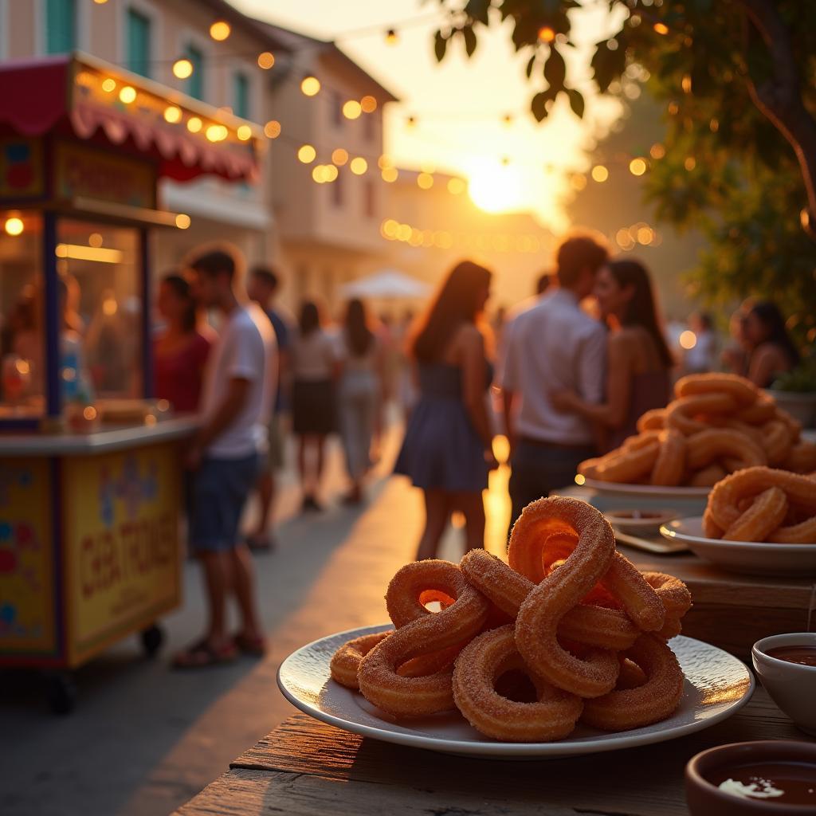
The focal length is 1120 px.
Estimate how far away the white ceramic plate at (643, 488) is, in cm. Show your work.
Opposite edges: (576, 482), (708, 495)
Real size ≈ 34.6 cm
Size in pixels = √((708 − 576)² + (495 − 482)²) = 133 px
Depth = focal length × real size ÷ size in pixels = 1120 × 34.6 ÷ 133 = 291.4 cm
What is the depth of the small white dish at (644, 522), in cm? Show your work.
Opposite edges: (604, 516), (676, 517)
Real size ≈ 16.8 cm
Size in pixels = √((676 − 604)² + (517 − 516)²) = 72 px
Depth = focal length × real size ÷ size in pixels = 1120 × 16.8 ÷ 72 = 261.3 cm
